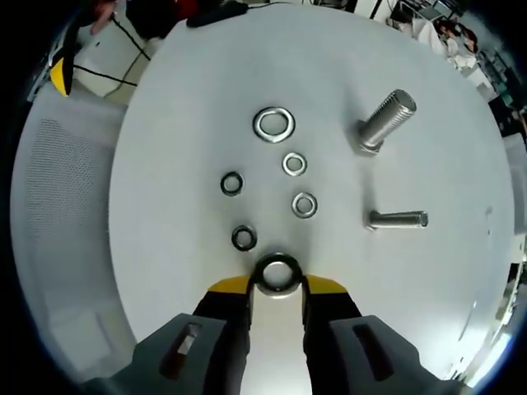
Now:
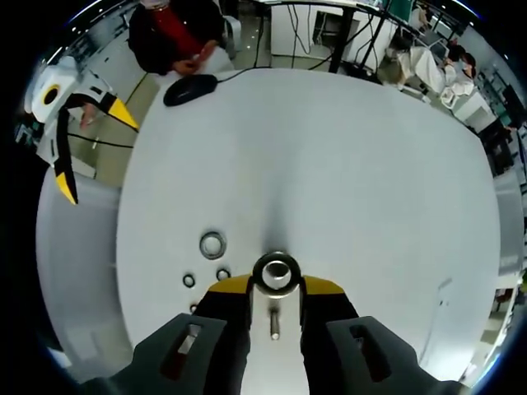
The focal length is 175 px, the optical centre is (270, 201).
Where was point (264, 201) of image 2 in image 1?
[331, 86]
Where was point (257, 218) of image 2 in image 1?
[328, 100]
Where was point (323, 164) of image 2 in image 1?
[375, 69]
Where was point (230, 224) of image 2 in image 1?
[296, 104]
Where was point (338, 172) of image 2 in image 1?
[390, 78]
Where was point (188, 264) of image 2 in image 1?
[233, 163]
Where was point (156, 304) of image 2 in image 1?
[172, 250]
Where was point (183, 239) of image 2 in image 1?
[224, 129]
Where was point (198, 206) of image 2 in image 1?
[247, 91]
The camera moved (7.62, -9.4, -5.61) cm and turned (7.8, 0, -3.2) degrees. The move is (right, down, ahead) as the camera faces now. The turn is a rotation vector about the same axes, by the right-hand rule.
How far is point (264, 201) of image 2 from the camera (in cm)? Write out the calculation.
In image 1: (331, 86)
Lens distortion: too large to triangulate
Depth by eye ≈ 21.4 cm
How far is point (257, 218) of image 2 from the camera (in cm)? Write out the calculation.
In image 1: (328, 100)
Lens distortion: too large to triangulate
Depth by eye ≈ 20.9 cm
